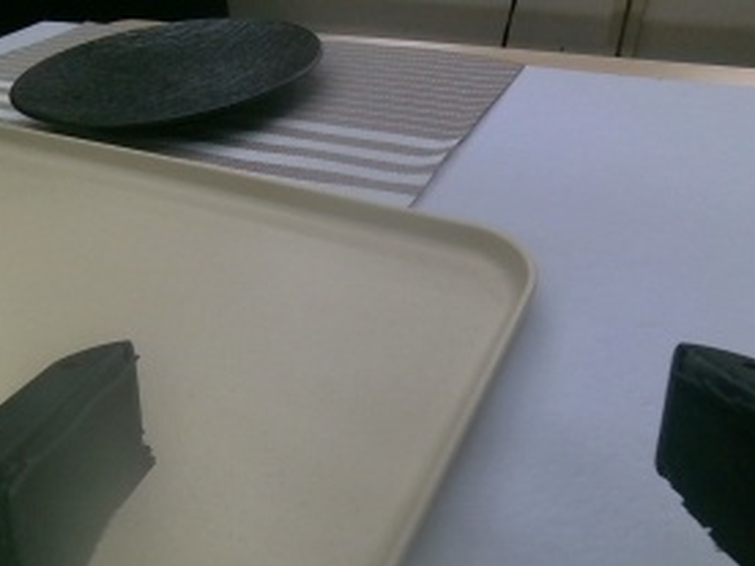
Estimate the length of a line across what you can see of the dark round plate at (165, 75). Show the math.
Actual size ≈ 19.9 cm
Edges: (15, 104), (318, 43)
Size in the image = √((318 - 15)² + (104 - 43)²) = 309 px
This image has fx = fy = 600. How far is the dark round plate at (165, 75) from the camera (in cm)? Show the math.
Depth = focal length · actual size / size in the image = 600 · 19.9 / 309 = 38.6 cm
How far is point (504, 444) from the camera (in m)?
0.17
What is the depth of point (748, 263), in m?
0.23
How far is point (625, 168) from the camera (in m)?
0.29
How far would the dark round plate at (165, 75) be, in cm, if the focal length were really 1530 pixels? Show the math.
Depth = focal length · actual size / size in the image = 1530 · 19.9 / 309 = 98.5 cm
